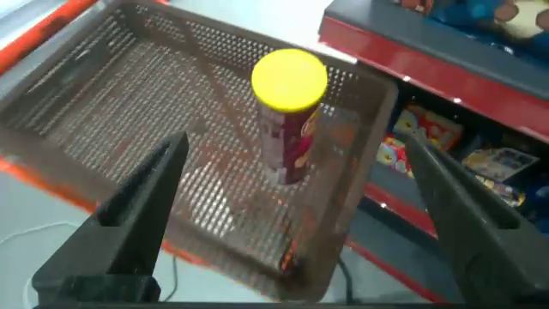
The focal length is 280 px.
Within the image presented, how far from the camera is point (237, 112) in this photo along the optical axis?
507mm

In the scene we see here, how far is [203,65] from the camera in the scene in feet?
1.793

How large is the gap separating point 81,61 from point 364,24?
19.03 inches

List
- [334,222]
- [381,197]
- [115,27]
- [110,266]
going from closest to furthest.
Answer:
[110,266], [334,222], [115,27], [381,197]

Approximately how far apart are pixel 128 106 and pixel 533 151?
82.5cm

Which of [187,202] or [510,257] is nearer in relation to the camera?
[510,257]

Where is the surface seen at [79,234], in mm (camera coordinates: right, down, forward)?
(-53, 21, 76)

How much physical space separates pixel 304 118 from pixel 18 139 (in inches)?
17.44

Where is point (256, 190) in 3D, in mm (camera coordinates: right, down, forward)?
(-27, 50, 440)

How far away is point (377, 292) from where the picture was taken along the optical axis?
3.342ft

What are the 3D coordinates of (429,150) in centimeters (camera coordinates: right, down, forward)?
(6.1, -0.3, 11.0)

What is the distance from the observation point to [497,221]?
3.27 inches

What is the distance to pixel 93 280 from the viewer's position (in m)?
0.065

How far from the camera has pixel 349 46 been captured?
439 mm

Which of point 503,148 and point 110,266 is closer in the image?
point 110,266

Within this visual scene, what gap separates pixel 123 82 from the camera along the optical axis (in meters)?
0.535

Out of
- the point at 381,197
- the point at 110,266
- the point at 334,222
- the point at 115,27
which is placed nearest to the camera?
the point at 110,266

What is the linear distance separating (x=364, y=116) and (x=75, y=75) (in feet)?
1.667

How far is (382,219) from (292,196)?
0.800 metres

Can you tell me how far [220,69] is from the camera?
21.29 inches

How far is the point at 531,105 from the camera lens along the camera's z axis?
36.6 cm

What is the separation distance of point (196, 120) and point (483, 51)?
45.1 cm

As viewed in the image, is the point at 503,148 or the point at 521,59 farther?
the point at 503,148
